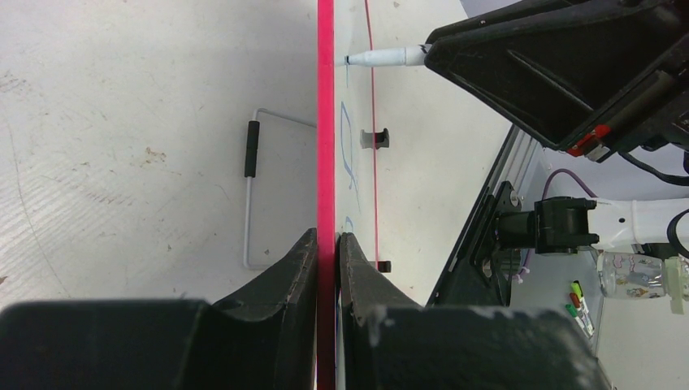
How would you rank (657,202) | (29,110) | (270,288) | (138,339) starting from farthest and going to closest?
1. (657,202)
2. (29,110)
3. (270,288)
4. (138,339)

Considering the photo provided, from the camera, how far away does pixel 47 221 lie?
0.234 metres

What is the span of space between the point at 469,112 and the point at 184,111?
46.6cm

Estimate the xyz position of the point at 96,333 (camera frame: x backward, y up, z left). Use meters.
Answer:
(-0.033, -0.013, 0.023)

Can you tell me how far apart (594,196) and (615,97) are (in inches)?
31.33

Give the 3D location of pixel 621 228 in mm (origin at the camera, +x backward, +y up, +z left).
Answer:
(-452, -38, -364)

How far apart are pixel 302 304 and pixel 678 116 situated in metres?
0.181

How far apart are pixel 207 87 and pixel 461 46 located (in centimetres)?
23.5

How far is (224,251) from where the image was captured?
12.10 inches

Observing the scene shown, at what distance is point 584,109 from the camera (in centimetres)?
16.3

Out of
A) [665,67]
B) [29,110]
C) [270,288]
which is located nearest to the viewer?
[270,288]

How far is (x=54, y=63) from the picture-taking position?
9.70 inches

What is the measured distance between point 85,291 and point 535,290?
0.719 m

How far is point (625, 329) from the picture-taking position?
0.946 meters

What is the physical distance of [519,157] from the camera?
27.53 inches

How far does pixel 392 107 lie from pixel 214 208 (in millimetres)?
276

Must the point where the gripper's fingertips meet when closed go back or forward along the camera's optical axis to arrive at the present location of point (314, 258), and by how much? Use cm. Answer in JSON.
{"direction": "back", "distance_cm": 3.9}

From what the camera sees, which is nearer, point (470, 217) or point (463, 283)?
point (463, 283)

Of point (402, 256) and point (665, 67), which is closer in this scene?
point (665, 67)

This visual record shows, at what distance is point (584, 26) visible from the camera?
0.475 ft

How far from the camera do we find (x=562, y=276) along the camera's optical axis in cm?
77.5

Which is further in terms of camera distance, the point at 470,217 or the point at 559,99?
the point at 470,217

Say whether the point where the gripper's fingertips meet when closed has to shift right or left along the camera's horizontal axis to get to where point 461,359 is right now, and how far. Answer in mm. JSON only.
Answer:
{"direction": "right", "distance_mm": 16}

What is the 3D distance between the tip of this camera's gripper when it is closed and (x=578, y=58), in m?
0.135

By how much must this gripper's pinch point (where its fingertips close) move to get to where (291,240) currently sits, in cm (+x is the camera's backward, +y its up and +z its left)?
(-20.2, -2.4, 4.6)

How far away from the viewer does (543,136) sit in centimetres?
17.5

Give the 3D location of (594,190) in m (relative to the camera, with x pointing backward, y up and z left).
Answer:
(-0.794, 0.021, -0.575)
